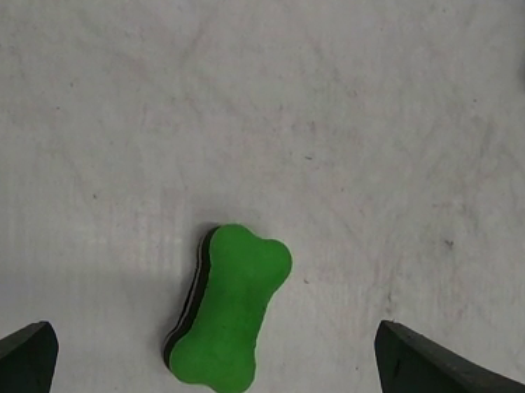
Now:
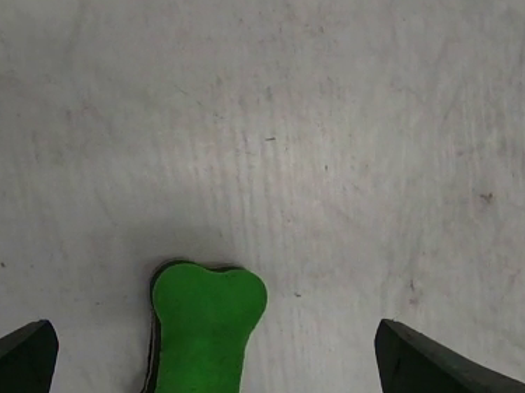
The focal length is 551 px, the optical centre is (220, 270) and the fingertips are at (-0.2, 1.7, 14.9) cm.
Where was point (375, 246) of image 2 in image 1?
[367, 259]
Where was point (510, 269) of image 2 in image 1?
[460, 303]
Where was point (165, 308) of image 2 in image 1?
[217, 254]
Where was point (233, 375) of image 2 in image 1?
[255, 324]
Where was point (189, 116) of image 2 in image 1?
[256, 126]
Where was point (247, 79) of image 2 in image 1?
[300, 112]
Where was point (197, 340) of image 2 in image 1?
[235, 286]
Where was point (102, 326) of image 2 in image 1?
[156, 266]
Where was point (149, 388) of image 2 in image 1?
[184, 322]
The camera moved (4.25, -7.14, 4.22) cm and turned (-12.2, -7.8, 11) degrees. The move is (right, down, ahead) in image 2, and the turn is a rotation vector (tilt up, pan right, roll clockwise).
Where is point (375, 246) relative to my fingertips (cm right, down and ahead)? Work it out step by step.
Same point in image 1: (367, 259)
Lens distortion: small
Corrected for the turn = (367, 259) rotated by (12.2, 7.8, -11) degrees = (440, 98)
Disparity in y = 98 - 246 = -148 px
Pixels from centre = 98 - 270 = -172 px
Depth = (focal length * move down - pixels from centre * move ahead) / disparity = (551 * (-7.14) - (-172) * 4.22) / (-148) = (-3934.14 - (-725.84)) / (-148) = -3208.3 / (-148) = 21.7 cm
Right of the camera = (x - centre x) * depth / focal length = (375 - 220) * 21.7 / 551 = 6.1 cm
Down from the camera = (y - centre y) * depth / focal length = (246 - 270) * 21.7 / 551 = -0.9 cm
Offset = (right, down, depth) - fingertips = (6.1, -0.9, 21.7) - (-0.2, 1.7, 14.9) = (6.3, -2.6, 6.8) cm
Between the fingers? no
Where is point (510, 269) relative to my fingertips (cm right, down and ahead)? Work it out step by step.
Same point in image 1: (460, 303)
Lens distortion: small
Corrected for the turn = (460, 303) rotated by (12.2, 7.8, -11) degrees = (552, 125)
Disparity in y = 125 - 269 = -144 px
Pixels from centre = 125 - 270 = -145 px
Depth = (focal length * move down - pixels from centre * move ahead) / disparity = (551 * (-7.14) - (-145) * 4.22) / (-144) = (-3934.14 - (-611.9)) / (-144) = -3322.24 / (-144) = 23.1 cm
Right of the camera = (x - centre x) * depth / focal length = (510 - 220) * 23.1 / 551 = 12.2 cm
Down from the camera = (y - centre y) * depth / focal length = (269 - 270) * 23.1 / 551 = 0.0 cm
Offset = (right, down, depth) - fingertips = (12.2, 0.0, 23.1) - (-0.2, 1.7, 14.9) = (12.4, -1.7, 8.2) cm
Between the fingers? no
